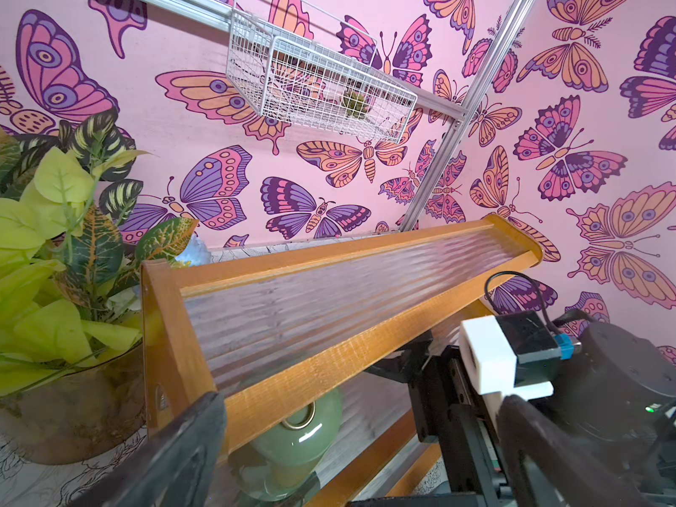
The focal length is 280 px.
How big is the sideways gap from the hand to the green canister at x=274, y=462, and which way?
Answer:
0.059 m left
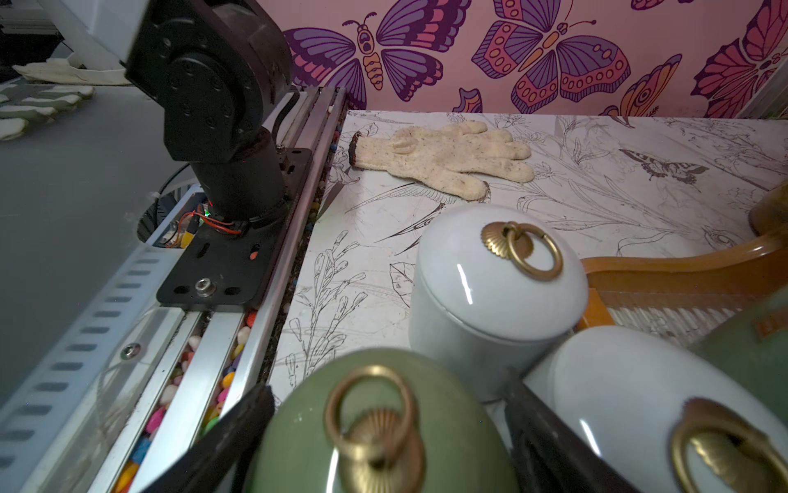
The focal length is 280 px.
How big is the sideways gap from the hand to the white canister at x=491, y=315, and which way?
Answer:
0.039 m right
